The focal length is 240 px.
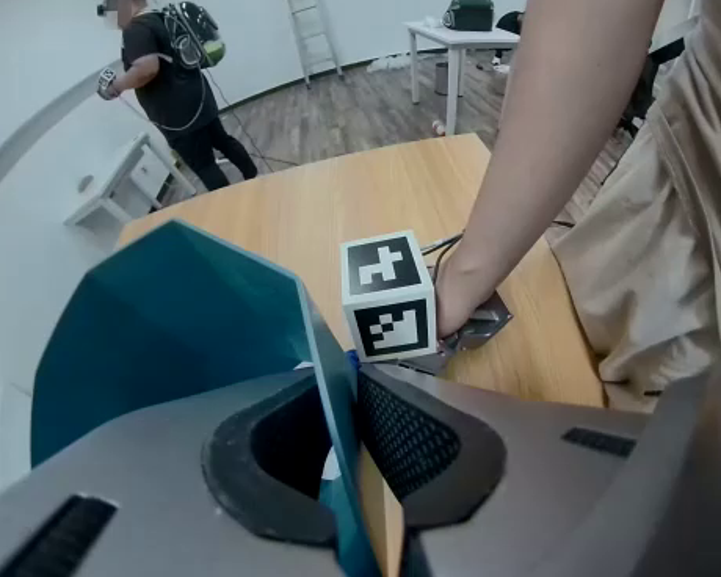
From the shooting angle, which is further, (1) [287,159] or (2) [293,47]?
(2) [293,47]

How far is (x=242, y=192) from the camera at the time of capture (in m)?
0.571

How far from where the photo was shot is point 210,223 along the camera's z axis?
1.776 ft

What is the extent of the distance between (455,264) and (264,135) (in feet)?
9.313

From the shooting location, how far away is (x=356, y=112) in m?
2.061

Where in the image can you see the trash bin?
[165,337]

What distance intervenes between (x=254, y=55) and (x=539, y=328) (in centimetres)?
417.0

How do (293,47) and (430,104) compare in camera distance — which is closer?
(430,104)

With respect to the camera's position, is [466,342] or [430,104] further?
[430,104]

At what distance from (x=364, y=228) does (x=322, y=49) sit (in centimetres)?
377.9

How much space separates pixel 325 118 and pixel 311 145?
50.7 cm

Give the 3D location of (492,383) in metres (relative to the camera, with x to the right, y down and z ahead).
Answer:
(0.191, 0.141, 0.319)

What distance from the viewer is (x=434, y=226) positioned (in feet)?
1.425

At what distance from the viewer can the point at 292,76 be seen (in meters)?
2.589

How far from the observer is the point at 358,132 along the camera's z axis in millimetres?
1892

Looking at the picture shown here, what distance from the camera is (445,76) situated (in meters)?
1.765

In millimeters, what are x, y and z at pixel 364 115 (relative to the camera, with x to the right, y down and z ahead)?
(58, -1738, 2009)

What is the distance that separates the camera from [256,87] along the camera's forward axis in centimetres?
260.4
